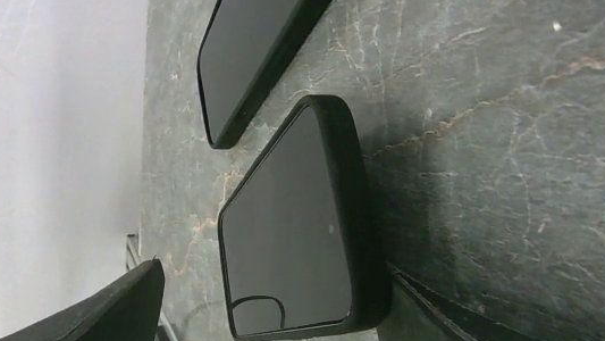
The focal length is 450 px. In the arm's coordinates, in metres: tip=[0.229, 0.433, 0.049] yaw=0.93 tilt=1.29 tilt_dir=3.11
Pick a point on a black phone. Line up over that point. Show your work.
Black phone: at (303, 265)
Going straight down, the gripper lands at: (299, 269)
Gap right in the image ≈ 0.003 m
Gap up in the image ≈ 0.001 m
Image right, in the arm's axes = (cos(yaw), sin(yaw)) = (cos(0.93), sin(0.93)) = (0.598, 0.802)
Image up, in the arm's axes = (-sin(yaw), cos(yaw)) = (-0.802, 0.598)
Move = gap right * image right + gap up * image up = 0.003 * (0.598, 0.802) + 0.001 * (-0.802, 0.598) = (0.001, 0.003) m
Target = tip + move = (0.229, 0.433) + (0.001, 0.003) = (0.230, 0.436) m
Length of the move = sqrt(0.001^2 + 0.003^2) = 0.003 m
Lined up to begin with (within 0.02 m)? 0.003 < 0.02, so yes
